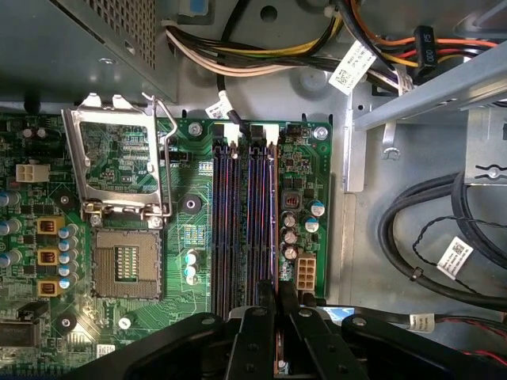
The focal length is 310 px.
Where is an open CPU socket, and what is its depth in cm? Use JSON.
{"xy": [127, 262], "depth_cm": 18.4}
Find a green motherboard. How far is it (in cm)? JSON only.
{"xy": [47, 158], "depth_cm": 18.0}
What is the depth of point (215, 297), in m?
0.181
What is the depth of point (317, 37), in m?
0.185
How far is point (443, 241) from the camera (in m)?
0.198
